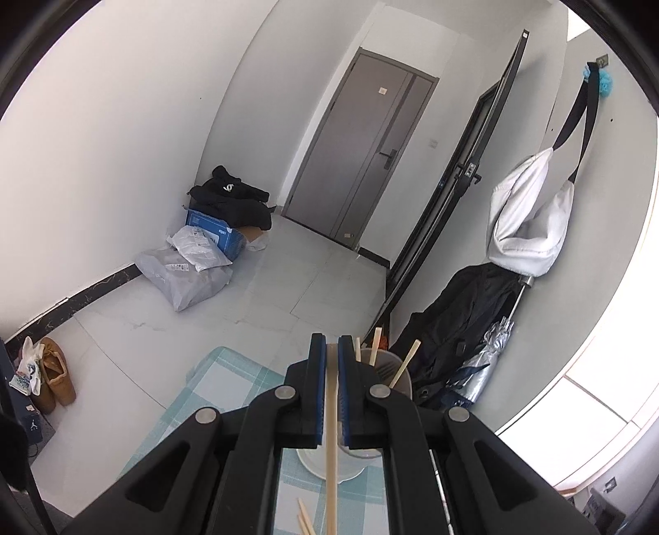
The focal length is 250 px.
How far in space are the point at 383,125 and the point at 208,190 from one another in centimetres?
174.7

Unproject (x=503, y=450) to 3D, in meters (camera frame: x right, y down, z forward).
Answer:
(0.048, 0.046, 0.046)

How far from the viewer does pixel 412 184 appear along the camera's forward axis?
216.4 cm

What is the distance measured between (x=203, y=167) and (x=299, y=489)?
137.8 cm

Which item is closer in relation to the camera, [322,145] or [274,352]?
[274,352]

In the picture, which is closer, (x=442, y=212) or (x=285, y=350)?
(x=442, y=212)

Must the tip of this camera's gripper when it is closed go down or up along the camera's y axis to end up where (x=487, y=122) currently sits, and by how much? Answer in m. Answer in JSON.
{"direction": "up", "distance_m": 0.665}

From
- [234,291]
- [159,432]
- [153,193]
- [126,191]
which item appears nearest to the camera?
[159,432]

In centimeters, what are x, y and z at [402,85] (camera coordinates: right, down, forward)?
(68.8, -184.4, 179.4)

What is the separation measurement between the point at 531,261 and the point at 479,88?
2.422m

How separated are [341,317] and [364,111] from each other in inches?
75.04

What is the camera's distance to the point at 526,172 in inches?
14.49

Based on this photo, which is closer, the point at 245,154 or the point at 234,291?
the point at 234,291

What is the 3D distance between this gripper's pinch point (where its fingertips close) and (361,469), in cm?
26.8

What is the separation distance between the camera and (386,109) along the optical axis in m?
1.938

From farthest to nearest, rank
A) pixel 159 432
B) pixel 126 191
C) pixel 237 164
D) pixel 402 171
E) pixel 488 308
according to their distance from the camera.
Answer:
pixel 402 171 > pixel 237 164 > pixel 126 191 > pixel 488 308 > pixel 159 432

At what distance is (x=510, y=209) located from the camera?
1.296 ft

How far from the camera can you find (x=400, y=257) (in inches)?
90.33

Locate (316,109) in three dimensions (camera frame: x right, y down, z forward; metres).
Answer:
(-0.115, -1.638, 2.015)

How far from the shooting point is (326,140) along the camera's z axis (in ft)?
7.161

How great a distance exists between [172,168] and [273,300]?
82.6 centimetres

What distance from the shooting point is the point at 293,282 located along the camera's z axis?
154.6 cm

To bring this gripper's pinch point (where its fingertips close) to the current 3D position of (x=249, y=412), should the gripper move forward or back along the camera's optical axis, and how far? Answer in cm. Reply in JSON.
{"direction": "back", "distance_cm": 6.2}

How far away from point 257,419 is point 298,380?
2.6cm

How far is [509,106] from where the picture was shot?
784 mm

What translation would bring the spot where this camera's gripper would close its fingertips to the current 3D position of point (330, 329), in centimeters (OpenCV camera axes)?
(1.0, 21.5, 117.7)

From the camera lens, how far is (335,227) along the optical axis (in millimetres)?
2518
